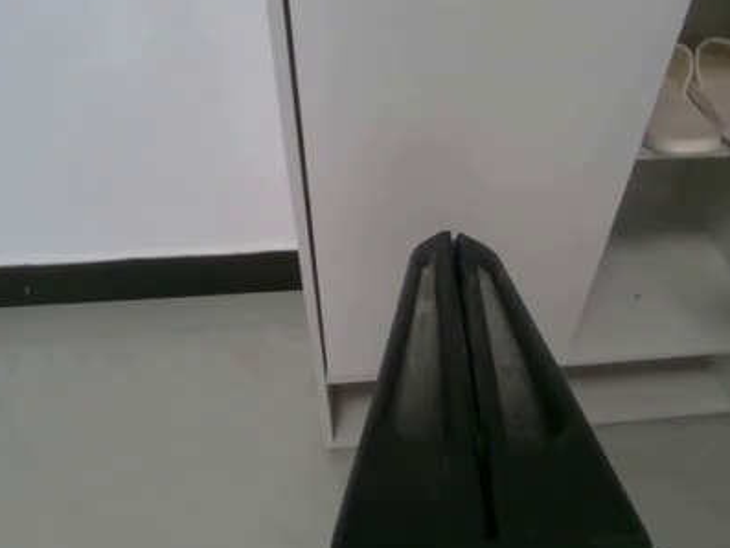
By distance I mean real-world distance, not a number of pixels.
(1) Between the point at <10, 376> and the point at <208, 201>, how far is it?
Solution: 33.8 cm.
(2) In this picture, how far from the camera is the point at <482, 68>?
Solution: 38.9 cm.
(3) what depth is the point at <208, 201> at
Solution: 77.3 cm.
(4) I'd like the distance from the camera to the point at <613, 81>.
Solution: 40.3 cm.
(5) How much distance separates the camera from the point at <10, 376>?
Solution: 78.6 cm.
